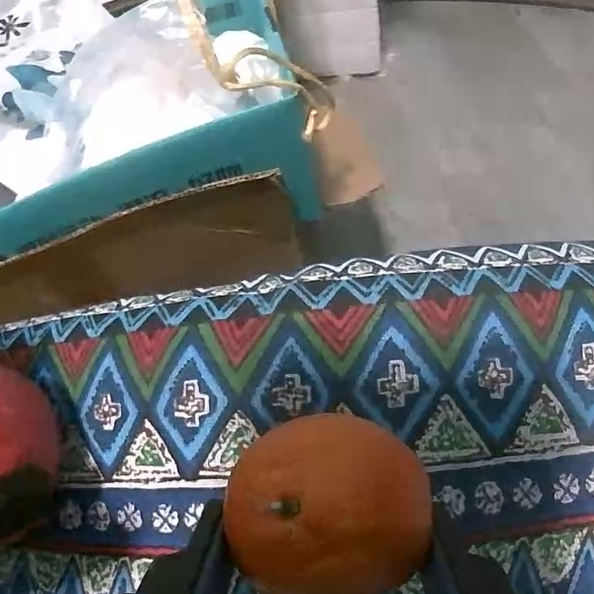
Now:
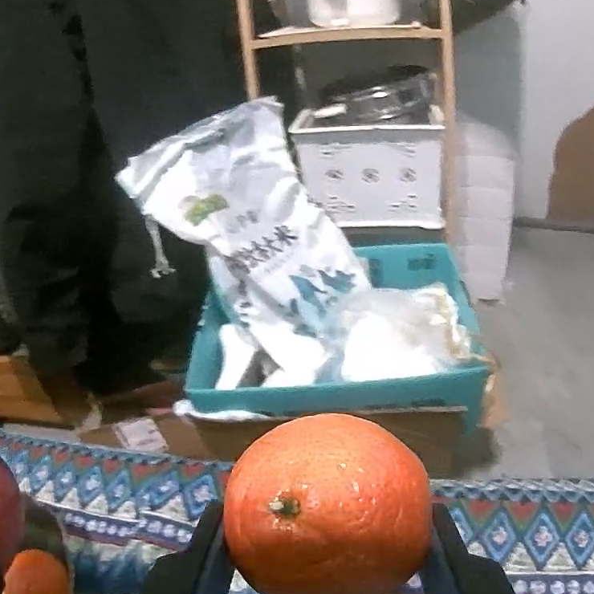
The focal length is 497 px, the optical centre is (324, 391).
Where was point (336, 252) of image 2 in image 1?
[89, 23]
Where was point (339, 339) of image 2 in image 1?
[73, 121]
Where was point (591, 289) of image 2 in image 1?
[496, 54]
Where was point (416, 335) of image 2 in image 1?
[182, 82]
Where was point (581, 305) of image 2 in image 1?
[485, 70]
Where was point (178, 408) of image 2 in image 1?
out of view
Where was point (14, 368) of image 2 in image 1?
out of view
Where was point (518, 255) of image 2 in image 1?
[399, 25]
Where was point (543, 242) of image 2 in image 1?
[432, 13]
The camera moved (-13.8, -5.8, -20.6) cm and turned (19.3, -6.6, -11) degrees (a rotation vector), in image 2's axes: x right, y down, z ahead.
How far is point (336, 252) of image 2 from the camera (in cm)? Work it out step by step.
In image 1: (89, 23)
Lens distortion: too large to triangulate
Depth by eye ≈ 66.3 cm
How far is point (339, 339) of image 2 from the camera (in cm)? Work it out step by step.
In image 1: (73, 121)
Lens distortion: too large to triangulate
Depth by eye ≈ 59.1 cm
